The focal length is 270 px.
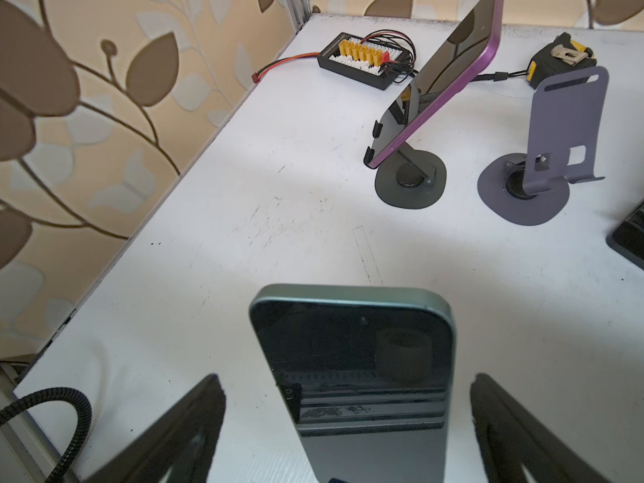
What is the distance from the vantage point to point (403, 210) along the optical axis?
0.30 meters

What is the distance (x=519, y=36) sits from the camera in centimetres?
36.3

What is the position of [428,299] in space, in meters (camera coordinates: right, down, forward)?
(0.032, 0.016, 0.078)

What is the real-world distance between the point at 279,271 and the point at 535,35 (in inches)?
18.68

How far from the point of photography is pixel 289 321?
0.10 meters

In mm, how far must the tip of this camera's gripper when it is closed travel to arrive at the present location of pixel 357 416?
36

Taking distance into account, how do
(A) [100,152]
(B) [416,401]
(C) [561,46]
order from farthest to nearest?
(A) [100,152] → (C) [561,46] → (B) [416,401]

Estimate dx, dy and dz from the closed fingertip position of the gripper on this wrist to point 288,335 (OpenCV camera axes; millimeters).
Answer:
(-20, -16, 6)

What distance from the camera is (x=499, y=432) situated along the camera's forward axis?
0.07 meters

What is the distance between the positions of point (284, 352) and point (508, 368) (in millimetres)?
209

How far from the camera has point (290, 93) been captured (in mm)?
446

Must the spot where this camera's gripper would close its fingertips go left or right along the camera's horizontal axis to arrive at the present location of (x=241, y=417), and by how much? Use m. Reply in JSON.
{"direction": "left", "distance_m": 0.081}

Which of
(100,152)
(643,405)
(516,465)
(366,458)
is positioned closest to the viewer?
(516,465)

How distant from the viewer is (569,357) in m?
0.20

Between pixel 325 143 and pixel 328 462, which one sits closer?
pixel 328 462

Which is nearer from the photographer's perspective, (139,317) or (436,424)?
(436,424)

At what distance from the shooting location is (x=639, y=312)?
0.659 ft

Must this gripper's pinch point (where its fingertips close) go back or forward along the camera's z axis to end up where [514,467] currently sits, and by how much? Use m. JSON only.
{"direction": "back", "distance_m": 0.026}

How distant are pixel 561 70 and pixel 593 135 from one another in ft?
0.46

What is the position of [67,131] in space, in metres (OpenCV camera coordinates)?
(-0.313, -0.128, 0.365)

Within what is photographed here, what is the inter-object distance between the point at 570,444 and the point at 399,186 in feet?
0.84

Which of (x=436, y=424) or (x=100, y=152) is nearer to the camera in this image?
(x=436, y=424)

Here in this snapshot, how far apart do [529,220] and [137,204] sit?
545 mm

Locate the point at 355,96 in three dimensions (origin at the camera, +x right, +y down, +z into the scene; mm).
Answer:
(52, -207, 403)

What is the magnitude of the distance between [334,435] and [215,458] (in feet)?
0.59

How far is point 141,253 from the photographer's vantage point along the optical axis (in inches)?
15.13

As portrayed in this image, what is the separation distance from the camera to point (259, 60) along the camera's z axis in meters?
0.56
